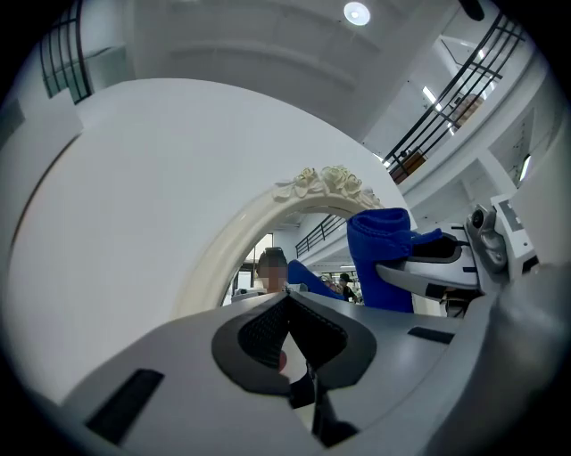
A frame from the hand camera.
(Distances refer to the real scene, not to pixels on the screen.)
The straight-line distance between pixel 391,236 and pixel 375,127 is 408.4 cm.
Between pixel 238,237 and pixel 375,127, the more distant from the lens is pixel 375,127.
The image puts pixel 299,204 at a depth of 23.2 cm.
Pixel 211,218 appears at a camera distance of 17.3 cm.
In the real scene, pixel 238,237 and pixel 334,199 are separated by 20.2 cm, point to point.
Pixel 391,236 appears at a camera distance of 9.7 cm.
